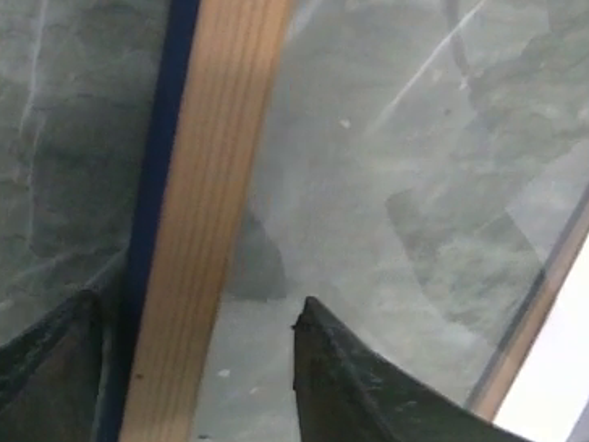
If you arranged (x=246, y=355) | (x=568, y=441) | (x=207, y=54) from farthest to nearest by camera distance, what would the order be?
(x=568, y=441)
(x=246, y=355)
(x=207, y=54)

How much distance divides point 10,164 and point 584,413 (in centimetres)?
19.4

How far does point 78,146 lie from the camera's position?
132mm

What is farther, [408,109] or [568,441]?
[568,441]

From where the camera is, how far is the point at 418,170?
166 mm

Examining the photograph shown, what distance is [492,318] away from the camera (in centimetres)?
20.0

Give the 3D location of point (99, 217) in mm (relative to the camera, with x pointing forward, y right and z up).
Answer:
(141, -40, 1)

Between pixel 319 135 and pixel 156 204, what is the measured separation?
39 mm

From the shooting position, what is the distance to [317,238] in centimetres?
16.4

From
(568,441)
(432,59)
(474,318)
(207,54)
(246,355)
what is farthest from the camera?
(568,441)

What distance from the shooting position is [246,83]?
0.131m

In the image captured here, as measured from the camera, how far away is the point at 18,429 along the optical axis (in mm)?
85

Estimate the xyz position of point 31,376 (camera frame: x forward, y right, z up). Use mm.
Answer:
(92, -36, -21)

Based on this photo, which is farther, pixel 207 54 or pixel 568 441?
pixel 568 441

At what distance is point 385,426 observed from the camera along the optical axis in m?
0.081

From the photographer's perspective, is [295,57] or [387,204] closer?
[295,57]

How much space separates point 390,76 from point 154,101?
0.168 ft

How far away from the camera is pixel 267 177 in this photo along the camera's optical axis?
0.151m

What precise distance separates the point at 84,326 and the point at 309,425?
44 mm

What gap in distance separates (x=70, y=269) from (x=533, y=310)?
129 millimetres

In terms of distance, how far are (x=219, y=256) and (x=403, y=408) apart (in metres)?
0.064

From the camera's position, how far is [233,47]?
0.128 meters

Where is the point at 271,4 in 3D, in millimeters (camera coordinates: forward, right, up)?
(127, -4, 39)
